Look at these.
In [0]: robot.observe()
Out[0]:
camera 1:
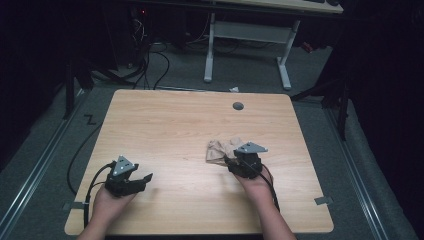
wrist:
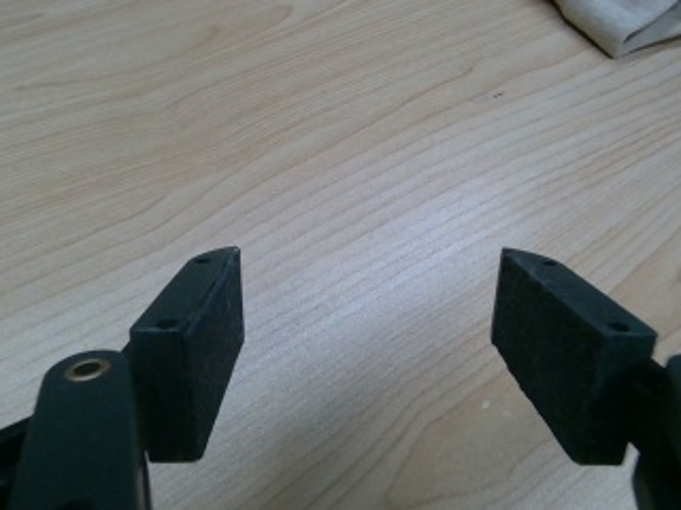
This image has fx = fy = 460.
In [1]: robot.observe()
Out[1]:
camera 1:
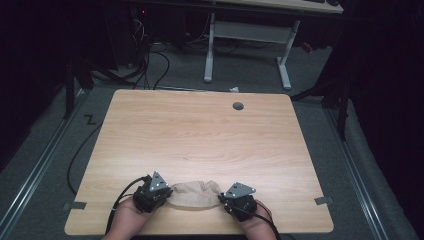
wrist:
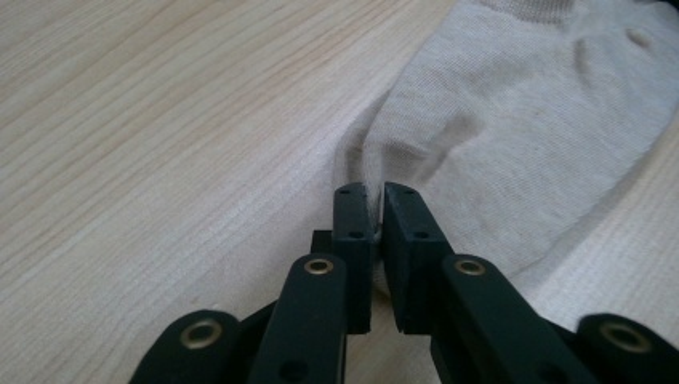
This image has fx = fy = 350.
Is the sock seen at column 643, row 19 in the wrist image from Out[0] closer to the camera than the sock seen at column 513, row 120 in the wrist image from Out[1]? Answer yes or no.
no
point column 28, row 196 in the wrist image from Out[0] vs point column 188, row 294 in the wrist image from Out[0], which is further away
point column 28, row 196 in the wrist image from Out[0]
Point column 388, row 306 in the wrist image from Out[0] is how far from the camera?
6.1 inches
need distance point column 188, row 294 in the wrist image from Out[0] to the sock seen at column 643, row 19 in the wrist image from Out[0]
10.2 inches
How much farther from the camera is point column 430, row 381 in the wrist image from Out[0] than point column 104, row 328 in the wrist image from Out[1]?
1.2 inches
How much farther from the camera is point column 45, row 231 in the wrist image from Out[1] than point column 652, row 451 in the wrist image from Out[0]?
2.4 inches
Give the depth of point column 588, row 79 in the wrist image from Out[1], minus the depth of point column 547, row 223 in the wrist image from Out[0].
-1.9 inches
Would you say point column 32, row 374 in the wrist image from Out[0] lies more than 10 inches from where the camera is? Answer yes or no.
no
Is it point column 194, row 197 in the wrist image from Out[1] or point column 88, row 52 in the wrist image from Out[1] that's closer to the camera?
point column 194, row 197 in the wrist image from Out[1]
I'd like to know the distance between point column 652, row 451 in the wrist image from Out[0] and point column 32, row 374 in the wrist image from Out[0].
6.0 inches
